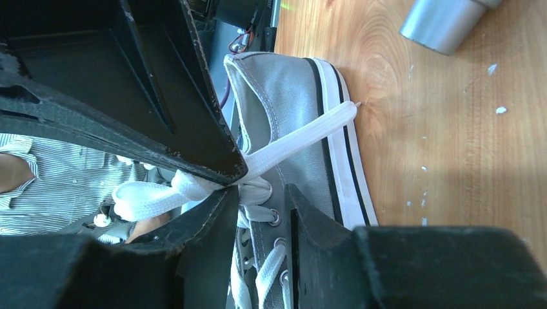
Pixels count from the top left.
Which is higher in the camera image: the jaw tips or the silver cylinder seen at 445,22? In the camera image, the silver cylinder seen at 445,22 appears higher than the jaw tips.
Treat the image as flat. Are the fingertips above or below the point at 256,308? The fingertips appear above the point at 256,308 in the image.
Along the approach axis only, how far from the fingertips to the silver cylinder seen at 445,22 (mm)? Measured along the approach axis, the fingertips are short of the silver cylinder seen at 445,22 by 27 mm.
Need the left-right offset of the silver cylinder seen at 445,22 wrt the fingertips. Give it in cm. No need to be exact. Measured sideways from the fingers, the position of the silver cylinder seen at 445,22 is 7 cm to the right.
